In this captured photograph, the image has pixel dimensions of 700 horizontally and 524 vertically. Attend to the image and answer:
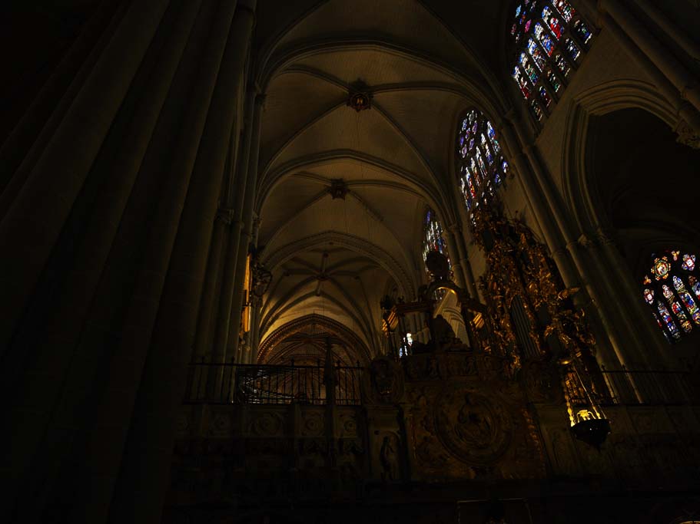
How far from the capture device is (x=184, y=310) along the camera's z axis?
3733mm

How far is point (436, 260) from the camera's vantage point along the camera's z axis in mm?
10207

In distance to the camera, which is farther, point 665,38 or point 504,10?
point 504,10

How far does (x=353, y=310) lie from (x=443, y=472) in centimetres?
2156

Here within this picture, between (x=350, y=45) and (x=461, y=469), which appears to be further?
(x=350, y=45)

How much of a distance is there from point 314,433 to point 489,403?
8.79 ft

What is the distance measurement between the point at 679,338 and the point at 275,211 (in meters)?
16.4

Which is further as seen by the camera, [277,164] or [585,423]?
[277,164]

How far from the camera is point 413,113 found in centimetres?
1675

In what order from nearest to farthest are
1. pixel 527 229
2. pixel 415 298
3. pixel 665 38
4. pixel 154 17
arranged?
pixel 154 17
pixel 665 38
pixel 527 229
pixel 415 298

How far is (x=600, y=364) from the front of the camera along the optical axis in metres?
8.67

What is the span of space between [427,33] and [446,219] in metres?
6.59

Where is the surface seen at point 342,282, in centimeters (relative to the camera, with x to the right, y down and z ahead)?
(-48, 129, 2671)

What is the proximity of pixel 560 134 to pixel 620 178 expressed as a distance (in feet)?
9.19

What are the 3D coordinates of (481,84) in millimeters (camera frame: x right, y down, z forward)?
(4192, -5690, 13624)

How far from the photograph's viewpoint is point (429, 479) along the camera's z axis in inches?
226

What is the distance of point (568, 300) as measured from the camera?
963cm

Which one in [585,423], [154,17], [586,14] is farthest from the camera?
[586,14]

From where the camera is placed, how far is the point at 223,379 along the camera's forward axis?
288 inches

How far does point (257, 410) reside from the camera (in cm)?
604

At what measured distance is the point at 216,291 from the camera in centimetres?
952

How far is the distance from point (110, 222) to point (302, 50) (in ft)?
39.2

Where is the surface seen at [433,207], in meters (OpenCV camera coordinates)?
(3.48, -2.27, 17.77)
